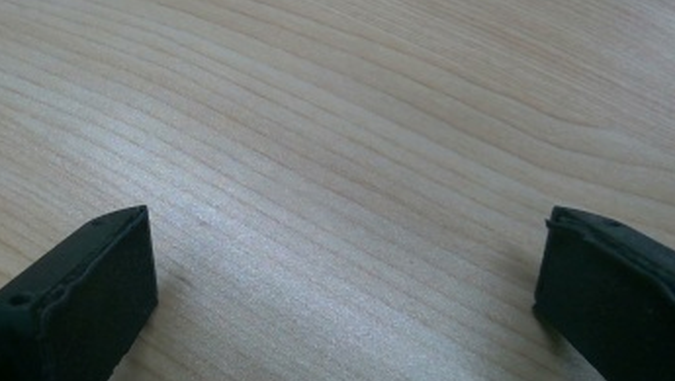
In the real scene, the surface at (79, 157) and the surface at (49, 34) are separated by 53mm, point to point.
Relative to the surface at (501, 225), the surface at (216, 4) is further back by 33mm.
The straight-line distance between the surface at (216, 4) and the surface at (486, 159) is 101mm.
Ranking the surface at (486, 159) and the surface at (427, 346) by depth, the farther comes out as the surface at (486, 159).
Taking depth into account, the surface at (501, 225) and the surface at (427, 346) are 37mm apart.
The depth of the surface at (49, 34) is 132mm.
